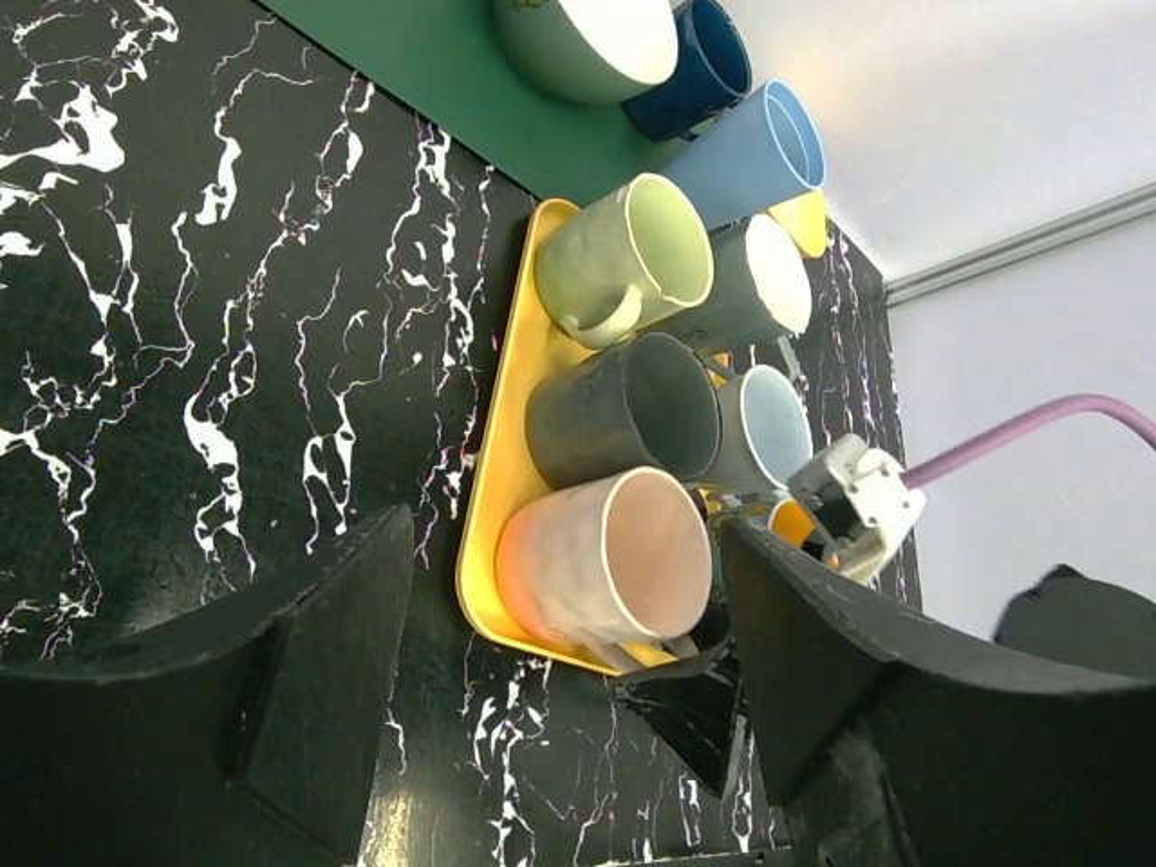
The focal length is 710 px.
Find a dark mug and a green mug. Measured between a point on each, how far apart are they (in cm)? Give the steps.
Dark mug: pixel (615, 412), depth ~ 37.4 cm
Green mug: pixel (624, 262), depth ~ 41.2 cm
Gap across the image ~ 8.9 cm
Depth gap = 41.2 - 37.4 = 3.8 cm
Total distance = sqrt(gap across the image**2 + depth gap**2) = sqrt(8.9**2 + 3.8**2) = 9.7 cm
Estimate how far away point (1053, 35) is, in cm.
66.9
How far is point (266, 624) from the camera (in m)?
0.08
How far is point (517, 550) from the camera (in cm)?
37.8
